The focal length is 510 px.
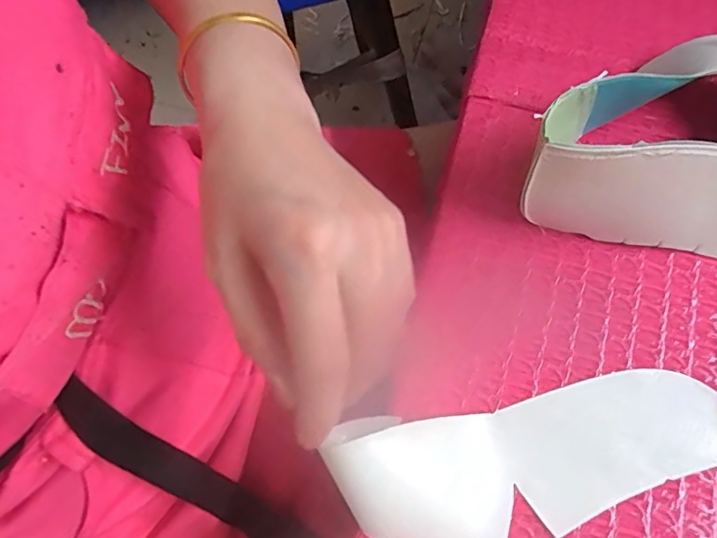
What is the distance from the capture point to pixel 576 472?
9.83 inches

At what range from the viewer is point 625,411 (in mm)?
260

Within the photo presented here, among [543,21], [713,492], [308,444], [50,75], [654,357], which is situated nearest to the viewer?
[308,444]

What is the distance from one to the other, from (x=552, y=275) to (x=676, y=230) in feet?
0.26

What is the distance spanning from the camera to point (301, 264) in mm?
156

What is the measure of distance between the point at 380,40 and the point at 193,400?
86.0 centimetres

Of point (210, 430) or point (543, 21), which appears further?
point (543, 21)

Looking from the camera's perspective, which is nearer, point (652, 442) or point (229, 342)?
point (652, 442)

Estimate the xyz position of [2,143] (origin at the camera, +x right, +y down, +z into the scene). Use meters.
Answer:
(-0.126, -0.046, 0.200)

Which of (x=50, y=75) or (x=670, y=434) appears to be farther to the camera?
(x=670, y=434)

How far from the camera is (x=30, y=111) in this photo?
21.0cm

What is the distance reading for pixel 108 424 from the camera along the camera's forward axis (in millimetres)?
293

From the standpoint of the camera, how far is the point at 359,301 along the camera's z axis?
6.66 inches

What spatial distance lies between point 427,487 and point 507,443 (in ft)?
0.15

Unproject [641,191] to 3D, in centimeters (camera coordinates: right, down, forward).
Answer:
(15.5, -4.2, 26.2)

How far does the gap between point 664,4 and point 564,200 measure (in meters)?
0.25

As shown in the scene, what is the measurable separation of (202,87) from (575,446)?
0.24m

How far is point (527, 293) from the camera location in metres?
0.29

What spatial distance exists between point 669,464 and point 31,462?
331 mm

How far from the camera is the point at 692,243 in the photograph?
288 millimetres

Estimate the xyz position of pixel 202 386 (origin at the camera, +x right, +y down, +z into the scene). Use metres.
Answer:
(-0.096, 0.073, 0.342)

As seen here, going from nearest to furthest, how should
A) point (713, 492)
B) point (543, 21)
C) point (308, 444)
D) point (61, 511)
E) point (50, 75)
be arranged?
1. point (308, 444)
2. point (50, 75)
3. point (713, 492)
4. point (61, 511)
5. point (543, 21)

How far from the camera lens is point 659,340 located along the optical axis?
0.904 ft
